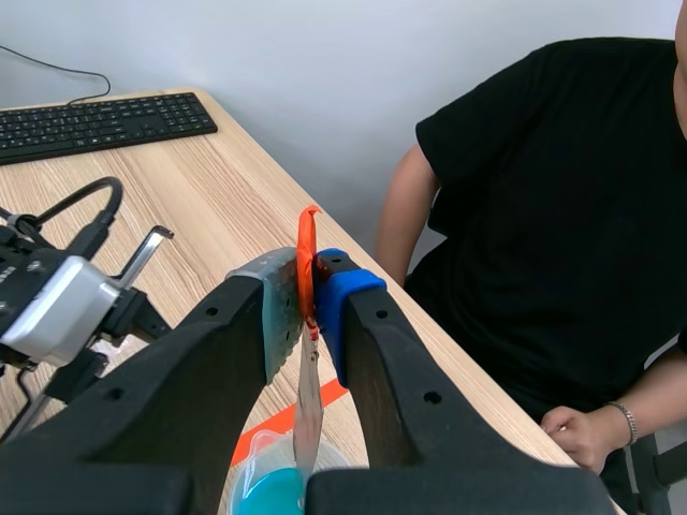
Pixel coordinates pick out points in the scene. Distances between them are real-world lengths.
the point at column 24, row 383 to the point at column 33, row 74 dist ... 726mm
closer to viewer the point at column 33, row 74 vs the point at column 485, row 140 ... the point at column 485, row 140
the point at column 670, row 73 camera depth ... 484mm
Distance (the point at column 485, row 140, the point at column 564, row 411) ... 410mm
